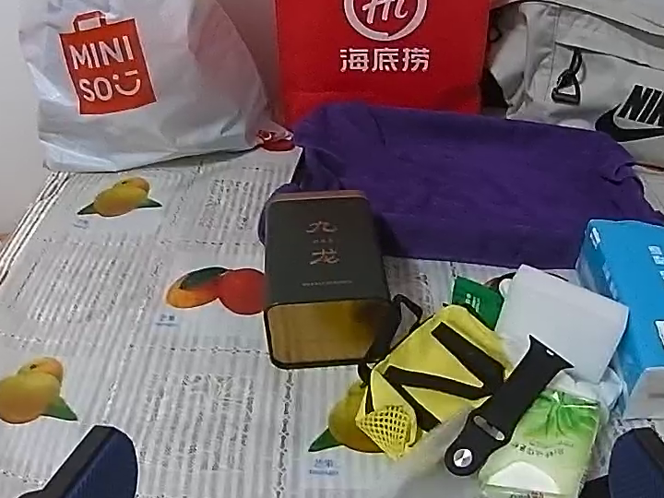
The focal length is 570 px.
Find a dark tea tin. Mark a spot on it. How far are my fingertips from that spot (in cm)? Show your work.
Where the fingertips would meet: at (373, 417), depth ≈ 13.1 cm
Dark tea tin: at (325, 290), depth ≈ 34.7 cm
Forward = object depth - fingertip depth = 34.7 - 13.1 = 21.6 cm
Right of the fingertips ≈ -3.0 cm
Down from the fingertips ≈ -2.3 cm
Straight-line distance = √(forward² + right² + down²) = √(21.6² + (-3.0)² + (-2.3)²) = 21.9 cm
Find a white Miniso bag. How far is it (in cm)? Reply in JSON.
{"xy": [117, 17], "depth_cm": 42.9}
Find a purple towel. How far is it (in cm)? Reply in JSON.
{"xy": [468, 183], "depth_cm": 55.3}
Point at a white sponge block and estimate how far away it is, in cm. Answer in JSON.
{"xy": [560, 326], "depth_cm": 35.0}
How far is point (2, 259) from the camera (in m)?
0.449
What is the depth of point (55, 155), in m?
0.551
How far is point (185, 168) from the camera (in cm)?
56.8
